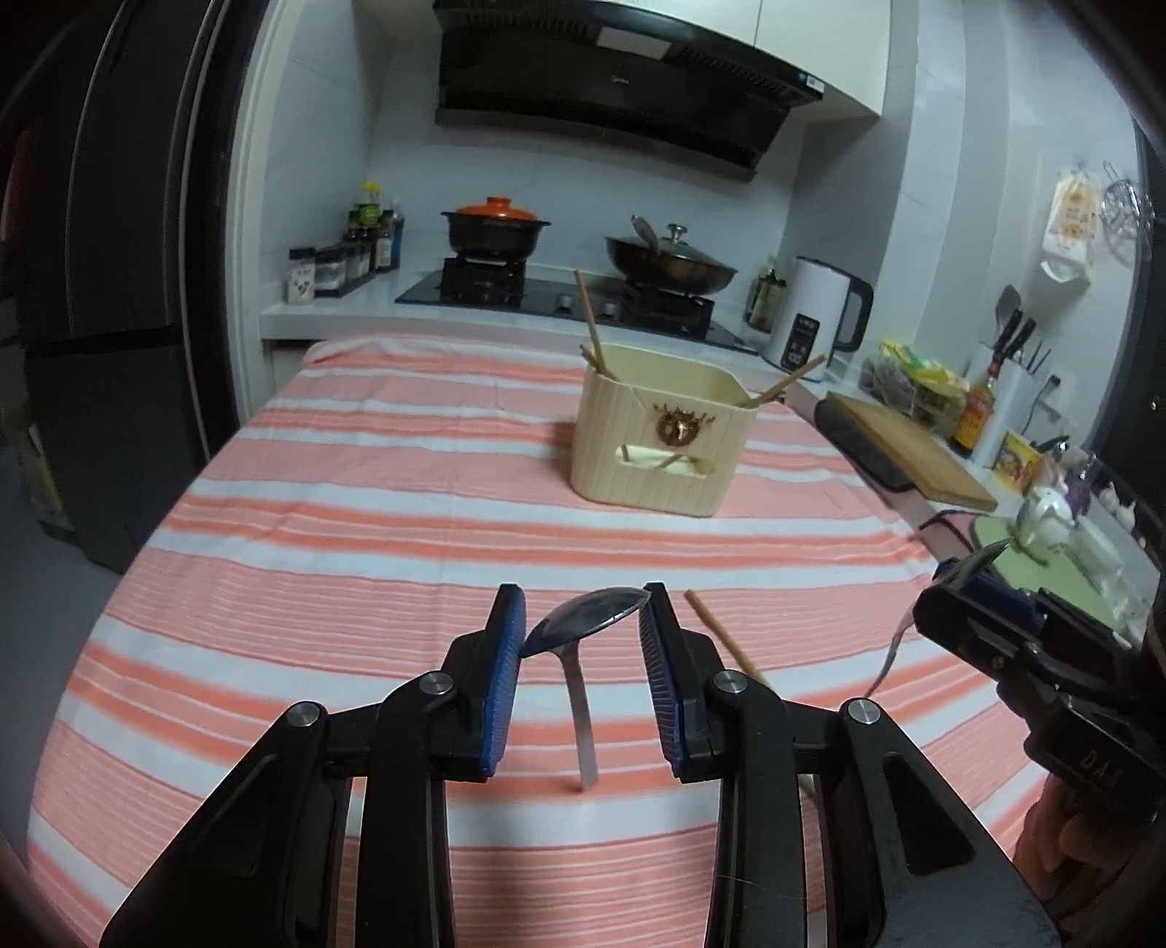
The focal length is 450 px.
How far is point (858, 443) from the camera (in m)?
0.609
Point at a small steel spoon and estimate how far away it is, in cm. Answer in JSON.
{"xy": [589, 613], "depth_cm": 10.3}
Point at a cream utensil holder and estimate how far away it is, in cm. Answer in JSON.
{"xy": [665, 406], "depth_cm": 38.1}
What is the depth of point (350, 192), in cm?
86.5
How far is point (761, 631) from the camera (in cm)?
32.8
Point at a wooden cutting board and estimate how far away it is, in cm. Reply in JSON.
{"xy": [904, 439], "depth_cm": 59.8}
